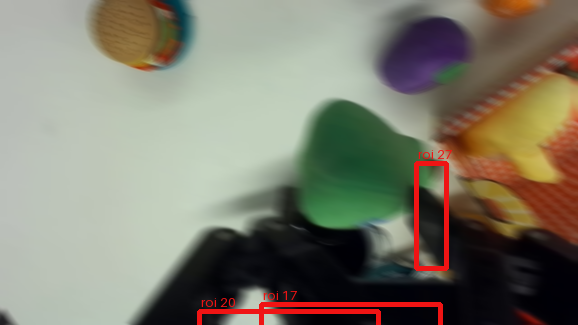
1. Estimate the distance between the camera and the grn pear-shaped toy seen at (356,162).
14.5 cm
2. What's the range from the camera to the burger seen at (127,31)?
31.8 cm
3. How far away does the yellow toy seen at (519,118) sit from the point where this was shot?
29.0 cm
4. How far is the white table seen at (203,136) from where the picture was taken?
41.8 cm
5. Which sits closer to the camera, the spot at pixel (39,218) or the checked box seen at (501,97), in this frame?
the checked box seen at (501,97)
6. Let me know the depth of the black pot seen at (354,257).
37.3 cm
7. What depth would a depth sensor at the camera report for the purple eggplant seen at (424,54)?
31.1 cm
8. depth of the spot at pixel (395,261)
46.8 cm
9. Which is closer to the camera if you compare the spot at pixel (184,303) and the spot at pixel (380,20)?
the spot at pixel (184,303)
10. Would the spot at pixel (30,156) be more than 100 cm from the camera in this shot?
no
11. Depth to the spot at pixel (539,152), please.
31.4 cm
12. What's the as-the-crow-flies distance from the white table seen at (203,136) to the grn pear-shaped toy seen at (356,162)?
30.9 cm
